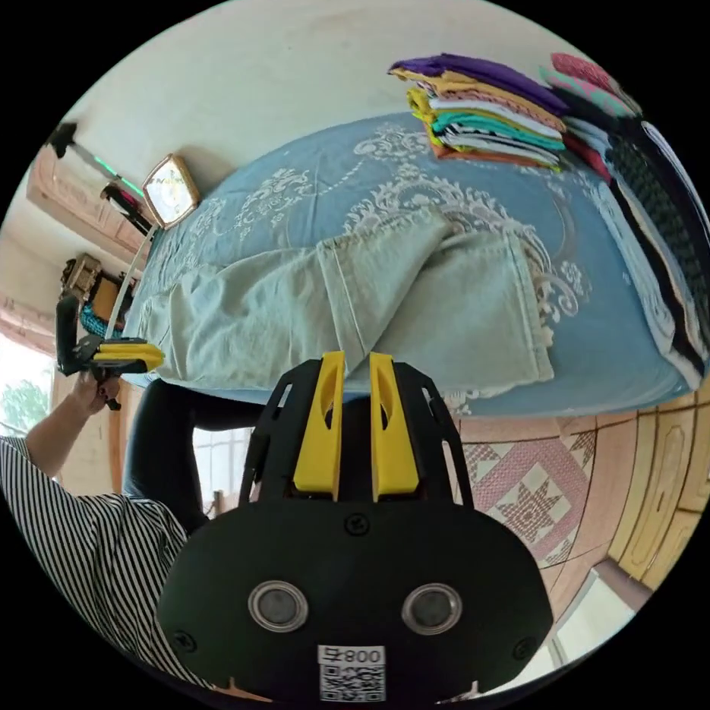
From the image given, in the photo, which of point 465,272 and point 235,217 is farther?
point 235,217

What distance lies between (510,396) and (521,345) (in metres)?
0.07

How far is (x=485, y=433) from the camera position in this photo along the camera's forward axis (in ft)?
2.35

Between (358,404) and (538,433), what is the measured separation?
34.15 inches

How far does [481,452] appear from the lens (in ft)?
2.31

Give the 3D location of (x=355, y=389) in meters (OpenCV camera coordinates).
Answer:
(0.000, 0.047, 0.285)

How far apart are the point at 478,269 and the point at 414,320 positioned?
0.12 m

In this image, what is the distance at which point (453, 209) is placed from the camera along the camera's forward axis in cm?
32.3

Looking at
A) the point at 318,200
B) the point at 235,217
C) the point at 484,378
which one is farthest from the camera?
the point at 235,217

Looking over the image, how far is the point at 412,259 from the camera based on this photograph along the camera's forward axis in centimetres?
29.5

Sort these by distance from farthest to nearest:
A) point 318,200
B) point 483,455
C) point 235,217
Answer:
point 483,455
point 235,217
point 318,200

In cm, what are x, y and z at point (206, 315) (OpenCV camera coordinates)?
(-35.1, -9.5, 43.1)

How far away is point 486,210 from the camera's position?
303mm

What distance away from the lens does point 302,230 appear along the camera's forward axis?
1.391 ft

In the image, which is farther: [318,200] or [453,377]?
[318,200]

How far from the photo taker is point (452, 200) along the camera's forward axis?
33.0 centimetres

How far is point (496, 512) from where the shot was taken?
2.040ft

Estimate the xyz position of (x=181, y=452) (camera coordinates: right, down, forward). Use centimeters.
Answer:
(-43.6, 24.0, 39.7)

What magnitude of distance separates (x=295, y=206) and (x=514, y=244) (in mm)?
501

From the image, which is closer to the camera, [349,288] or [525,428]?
[349,288]

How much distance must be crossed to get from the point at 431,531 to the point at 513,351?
0.26 meters

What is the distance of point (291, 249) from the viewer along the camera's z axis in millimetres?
392

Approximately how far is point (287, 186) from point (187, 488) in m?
0.85
